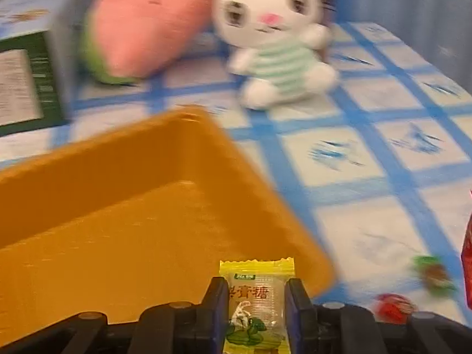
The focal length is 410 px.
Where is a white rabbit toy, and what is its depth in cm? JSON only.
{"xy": [267, 15], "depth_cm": 43.6}
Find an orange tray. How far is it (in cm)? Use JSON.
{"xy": [123, 222], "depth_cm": 35.5}
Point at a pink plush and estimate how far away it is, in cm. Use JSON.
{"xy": [141, 25], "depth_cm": 47.3}
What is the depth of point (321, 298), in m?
0.313
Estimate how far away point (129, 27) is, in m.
0.469
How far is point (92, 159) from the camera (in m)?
0.337
